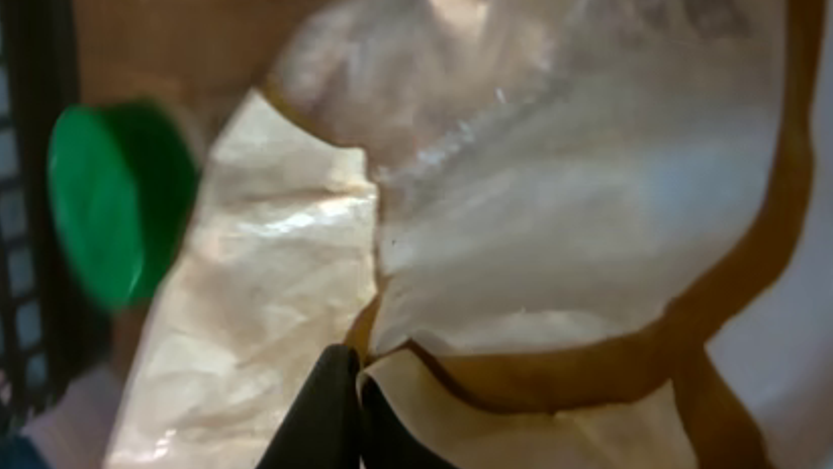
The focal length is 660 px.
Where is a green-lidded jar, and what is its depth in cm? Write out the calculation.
Location: (122, 164)
Edges: (123, 104), (123, 308)
Size in pixels = 308 - 104 = 204 px
Real size ~ 6.4 cm
Distance = focal length * real size / size in pixels = 660 * 6.4 / 204 = 20.7 cm
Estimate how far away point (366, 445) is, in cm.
7.2
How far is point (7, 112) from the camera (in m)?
0.38
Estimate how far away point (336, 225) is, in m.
0.20
